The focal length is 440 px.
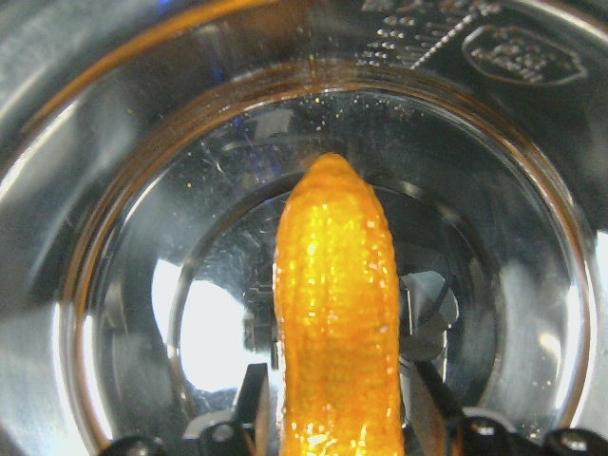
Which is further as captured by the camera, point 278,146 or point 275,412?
point 278,146

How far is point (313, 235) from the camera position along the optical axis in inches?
5.27

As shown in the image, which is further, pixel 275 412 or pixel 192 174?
pixel 192 174

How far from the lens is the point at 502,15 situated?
100 mm

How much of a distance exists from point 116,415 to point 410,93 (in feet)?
0.520

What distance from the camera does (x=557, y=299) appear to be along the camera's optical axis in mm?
172

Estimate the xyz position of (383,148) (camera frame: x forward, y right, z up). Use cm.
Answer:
(16.7, 2.8, 2.9)

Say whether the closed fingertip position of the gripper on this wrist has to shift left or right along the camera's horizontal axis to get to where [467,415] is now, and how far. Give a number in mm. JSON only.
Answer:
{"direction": "right", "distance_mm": 29}

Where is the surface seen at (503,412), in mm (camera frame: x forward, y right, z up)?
(183, 81, -78)

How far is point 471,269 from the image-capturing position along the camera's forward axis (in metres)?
0.183

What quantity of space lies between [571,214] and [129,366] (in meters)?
0.173

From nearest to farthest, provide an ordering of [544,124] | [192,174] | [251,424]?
[251,424] → [544,124] → [192,174]

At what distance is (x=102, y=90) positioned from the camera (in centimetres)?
10.9

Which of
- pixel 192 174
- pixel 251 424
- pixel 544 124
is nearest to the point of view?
pixel 251 424

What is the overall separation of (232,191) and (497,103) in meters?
0.099

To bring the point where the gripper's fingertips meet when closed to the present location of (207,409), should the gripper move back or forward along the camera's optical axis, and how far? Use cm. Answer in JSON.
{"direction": "forward", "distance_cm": 2.2}

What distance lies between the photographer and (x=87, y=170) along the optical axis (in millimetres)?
127

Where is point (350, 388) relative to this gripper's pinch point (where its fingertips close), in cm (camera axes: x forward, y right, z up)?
(-3.1, 0.1, 1.2)

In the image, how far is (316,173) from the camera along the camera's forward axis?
0.144 m

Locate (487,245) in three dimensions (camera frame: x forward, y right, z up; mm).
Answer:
(178, 72, -8)

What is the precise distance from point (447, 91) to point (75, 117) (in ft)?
0.361

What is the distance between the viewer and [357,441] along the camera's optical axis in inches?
5.02

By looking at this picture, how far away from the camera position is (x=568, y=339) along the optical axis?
0.173 meters

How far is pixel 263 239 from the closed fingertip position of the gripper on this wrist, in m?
0.064

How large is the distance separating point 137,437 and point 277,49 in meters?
0.109

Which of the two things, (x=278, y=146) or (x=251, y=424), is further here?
(x=278, y=146)

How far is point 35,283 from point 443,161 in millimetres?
143
